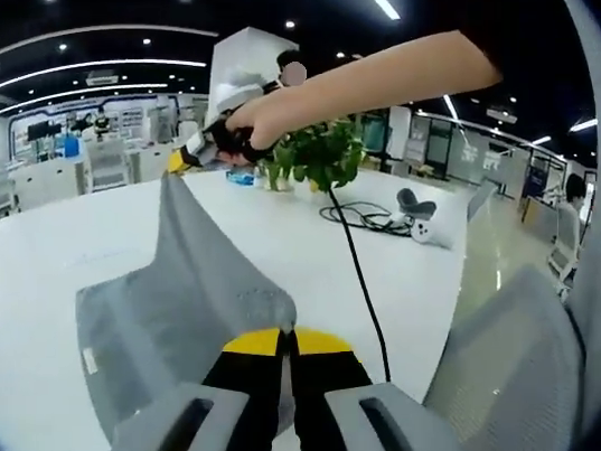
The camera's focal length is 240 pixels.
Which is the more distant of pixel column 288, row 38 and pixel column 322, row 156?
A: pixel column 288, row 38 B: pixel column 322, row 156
A
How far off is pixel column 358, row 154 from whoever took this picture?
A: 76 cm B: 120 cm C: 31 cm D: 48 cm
A
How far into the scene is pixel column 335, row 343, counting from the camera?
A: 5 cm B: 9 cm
B
